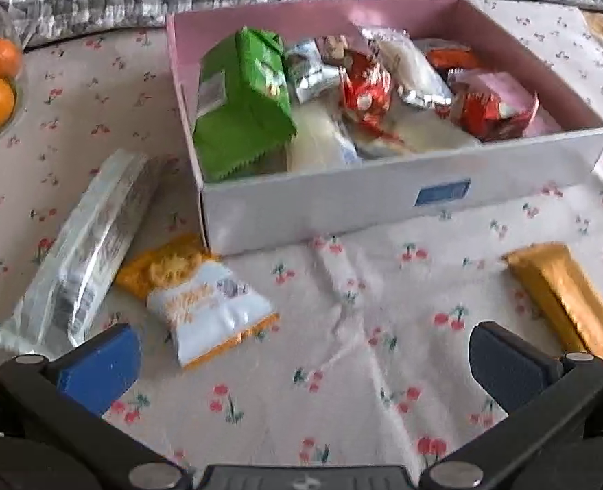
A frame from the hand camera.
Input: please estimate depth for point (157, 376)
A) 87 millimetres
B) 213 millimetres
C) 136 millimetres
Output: B
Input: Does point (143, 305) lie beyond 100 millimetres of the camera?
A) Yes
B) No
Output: A
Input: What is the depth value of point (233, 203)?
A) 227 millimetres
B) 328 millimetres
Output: A
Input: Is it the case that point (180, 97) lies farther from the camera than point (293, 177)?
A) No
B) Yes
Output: B
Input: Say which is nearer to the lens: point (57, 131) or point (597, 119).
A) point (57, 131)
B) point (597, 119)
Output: B
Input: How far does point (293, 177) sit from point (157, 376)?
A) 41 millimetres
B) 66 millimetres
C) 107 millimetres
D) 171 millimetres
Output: C
